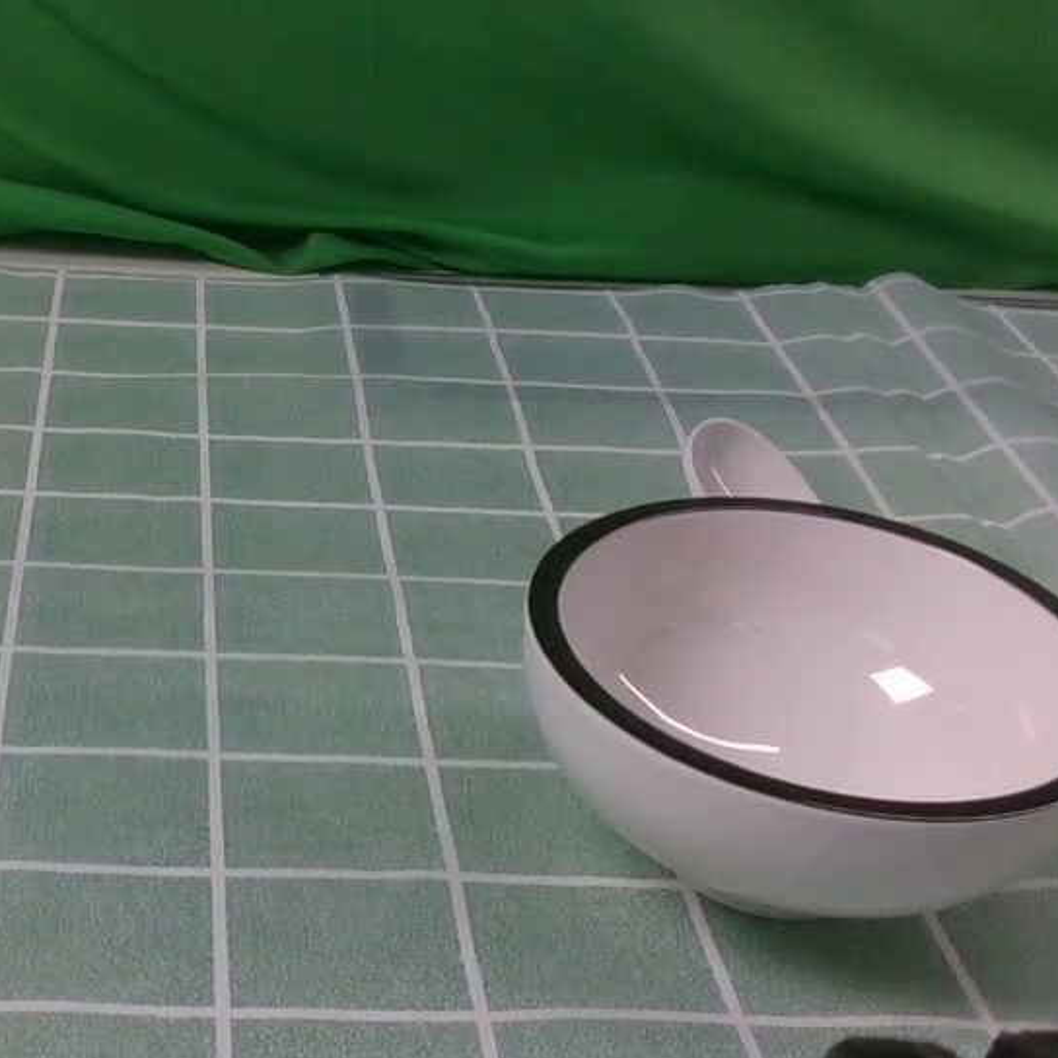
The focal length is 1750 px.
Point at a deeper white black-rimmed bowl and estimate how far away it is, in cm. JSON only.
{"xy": [827, 708], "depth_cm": 37.2}
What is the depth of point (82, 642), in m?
0.41
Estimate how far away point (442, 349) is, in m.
0.57
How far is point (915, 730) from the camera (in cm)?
36.1
